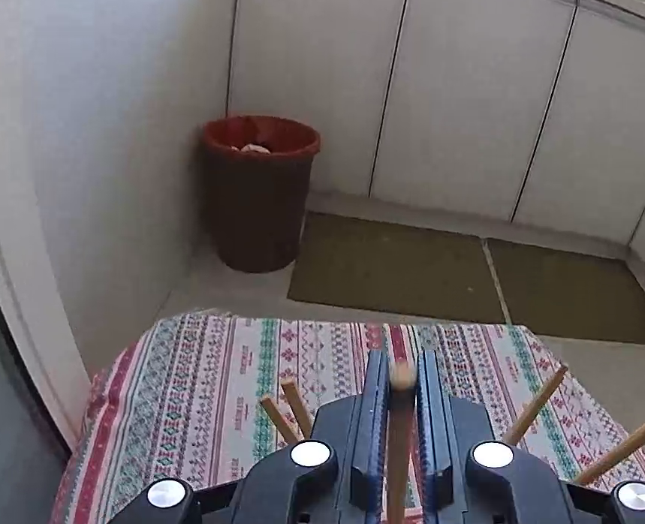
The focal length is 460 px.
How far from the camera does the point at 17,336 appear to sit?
0.31 meters

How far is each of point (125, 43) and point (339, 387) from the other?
56.0 centimetres

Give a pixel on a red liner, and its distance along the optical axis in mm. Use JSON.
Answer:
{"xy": [286, 134], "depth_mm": 1078}

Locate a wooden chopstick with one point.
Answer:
(398, 474)

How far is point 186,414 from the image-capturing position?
1.445ft

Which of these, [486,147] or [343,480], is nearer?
[343,480]

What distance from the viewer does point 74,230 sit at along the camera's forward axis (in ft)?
1.88

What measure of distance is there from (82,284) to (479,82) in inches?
37.24

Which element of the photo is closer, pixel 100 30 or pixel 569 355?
pixel 100 30

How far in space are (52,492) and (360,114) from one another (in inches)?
39.86

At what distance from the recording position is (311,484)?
77 mm

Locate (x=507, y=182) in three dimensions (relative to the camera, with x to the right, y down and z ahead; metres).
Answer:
(0.487, -0.215, 1.150)

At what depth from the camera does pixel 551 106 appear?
1009mm

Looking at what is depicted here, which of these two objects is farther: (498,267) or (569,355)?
(498,267)

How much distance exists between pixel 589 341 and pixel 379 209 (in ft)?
2.15

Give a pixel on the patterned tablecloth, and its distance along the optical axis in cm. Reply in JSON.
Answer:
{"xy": [196, 399], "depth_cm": 45.7}

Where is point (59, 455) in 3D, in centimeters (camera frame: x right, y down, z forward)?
(-28.0, 19.5, 39.3)

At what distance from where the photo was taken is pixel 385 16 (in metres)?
0.96

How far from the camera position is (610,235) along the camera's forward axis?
1.19m

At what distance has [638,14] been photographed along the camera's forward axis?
820mm
